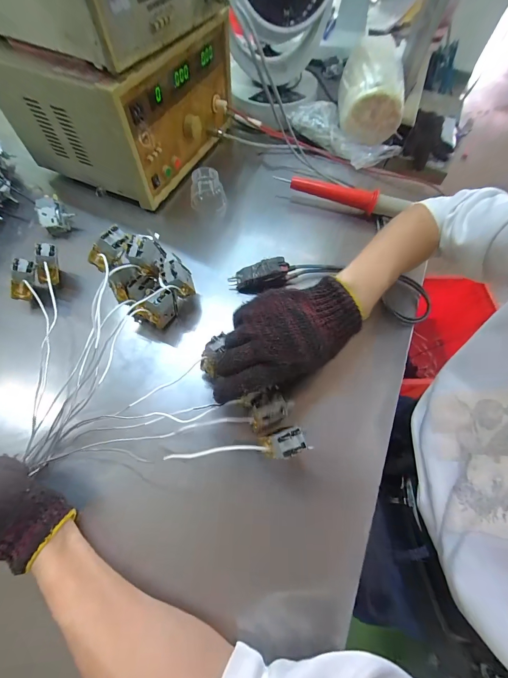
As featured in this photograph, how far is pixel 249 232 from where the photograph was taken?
0.55 metres

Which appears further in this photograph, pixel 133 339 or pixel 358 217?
pixel 358 217

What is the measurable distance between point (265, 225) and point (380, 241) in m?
0.26

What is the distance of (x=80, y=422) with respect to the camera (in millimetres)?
314

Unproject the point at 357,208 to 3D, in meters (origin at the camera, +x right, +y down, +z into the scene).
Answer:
(0.183, -0.231, 0.501)

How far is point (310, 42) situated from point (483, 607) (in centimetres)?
93.9

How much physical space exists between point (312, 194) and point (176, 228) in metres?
0.25

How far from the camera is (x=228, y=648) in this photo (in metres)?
0.25

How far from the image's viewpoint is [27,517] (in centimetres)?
23.9

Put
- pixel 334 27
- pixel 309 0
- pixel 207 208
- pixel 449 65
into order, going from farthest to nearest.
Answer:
1. pixel 449 65
2. pixel 334 27
3. pixel 309 0
4. pixel 207 208

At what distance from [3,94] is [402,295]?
65.2 centimetres

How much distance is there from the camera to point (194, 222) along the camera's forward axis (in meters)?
0.51

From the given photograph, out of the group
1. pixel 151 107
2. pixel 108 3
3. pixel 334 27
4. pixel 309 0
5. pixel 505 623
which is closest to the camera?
pixel 505 623

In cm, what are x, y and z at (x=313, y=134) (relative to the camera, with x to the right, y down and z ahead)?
(11.9, -41.1, 57.1)

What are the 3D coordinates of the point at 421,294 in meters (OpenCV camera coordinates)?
(0.259, -0.069, 0.439)

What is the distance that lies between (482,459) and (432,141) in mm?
832

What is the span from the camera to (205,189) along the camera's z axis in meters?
0.47

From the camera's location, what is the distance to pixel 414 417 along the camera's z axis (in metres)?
0.37

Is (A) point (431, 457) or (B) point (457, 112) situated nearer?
(A) point (431, 457)

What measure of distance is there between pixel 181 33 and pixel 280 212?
0.903 feet

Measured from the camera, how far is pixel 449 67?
3.659 feet

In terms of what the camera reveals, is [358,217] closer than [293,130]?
Yes

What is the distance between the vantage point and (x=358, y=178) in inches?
22.70
